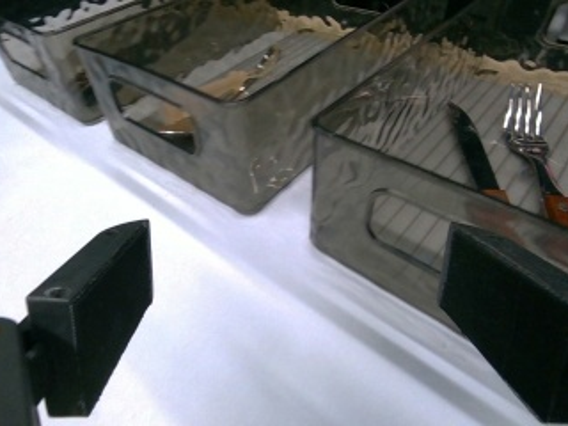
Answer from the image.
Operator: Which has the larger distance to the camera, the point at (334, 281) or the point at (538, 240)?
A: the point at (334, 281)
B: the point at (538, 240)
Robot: A
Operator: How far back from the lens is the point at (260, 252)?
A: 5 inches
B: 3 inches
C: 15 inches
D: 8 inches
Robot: D
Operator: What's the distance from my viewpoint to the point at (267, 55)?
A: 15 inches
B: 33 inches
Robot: A
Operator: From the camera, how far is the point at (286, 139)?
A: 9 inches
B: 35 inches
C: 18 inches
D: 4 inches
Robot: A
